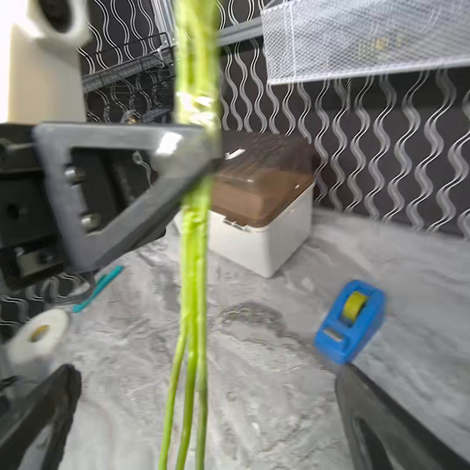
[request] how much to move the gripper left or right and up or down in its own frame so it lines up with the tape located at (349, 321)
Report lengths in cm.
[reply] 20.9 cm to the right, 20.0 cm down
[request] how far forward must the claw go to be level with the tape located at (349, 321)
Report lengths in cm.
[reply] About 23.4 cm
